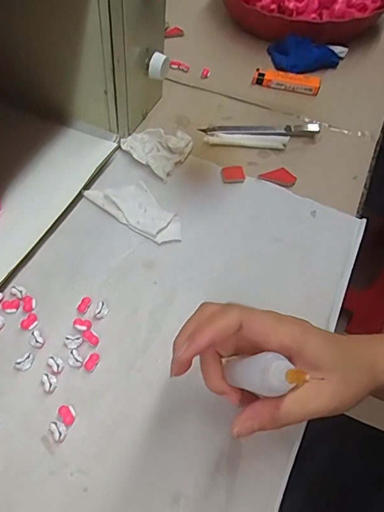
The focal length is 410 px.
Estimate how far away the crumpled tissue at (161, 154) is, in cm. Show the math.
Edge pixels: (121, 139), (169, 174)
Physical size ≈ 6.4 cm
Apparent size = √((169 − 121)² + (174 − 139)²) = 59 px
Distance = focal length × physical size ÷ apparent size = 410 × 6.4 ÷ 59 = 44.5 cm
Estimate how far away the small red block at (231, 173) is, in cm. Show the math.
Edge pixels: (220, 174), (245, 174)
Physical size ≈ 2.5 cm
Apparent size = 245 − 220 = 25 px
Distance = focal length × physical size ÷ apparent size = 410 × 2.5 ÷ 25 = 41.0 cm
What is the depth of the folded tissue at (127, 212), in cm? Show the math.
Edge pixels: (83, 193), (180, 239)
Physical size ≈ 10.5 cm
Apparent size = √((180 − 83)² + (239 − 193)²) = 107 px
Distance = focal length × physical size ÷ apparent size = 410 × 10.5 ÷ 107 = 40.2 cm
